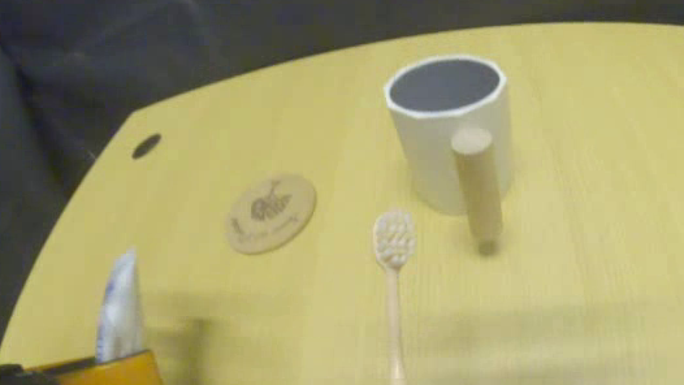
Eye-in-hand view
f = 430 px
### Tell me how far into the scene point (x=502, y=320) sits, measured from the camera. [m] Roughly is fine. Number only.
0.23

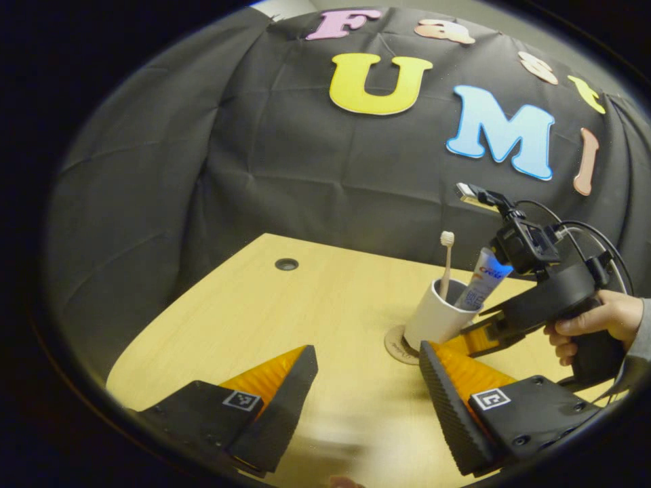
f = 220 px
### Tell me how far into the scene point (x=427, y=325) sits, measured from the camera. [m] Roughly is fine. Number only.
0.26

